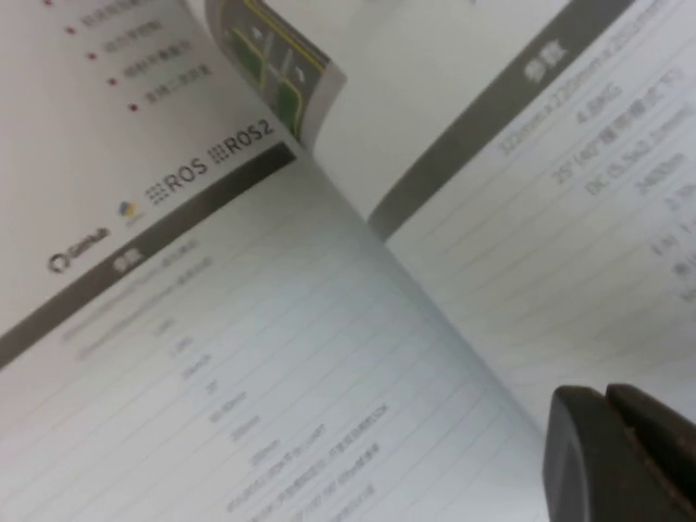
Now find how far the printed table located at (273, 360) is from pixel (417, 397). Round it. 0.05 m
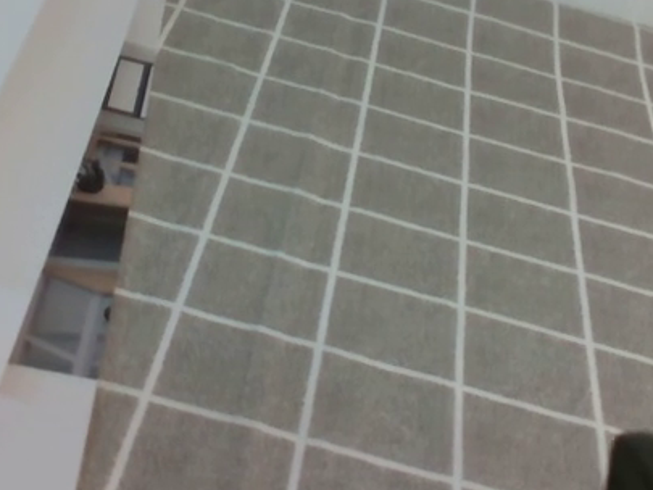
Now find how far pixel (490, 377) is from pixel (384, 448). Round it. 0.06 m
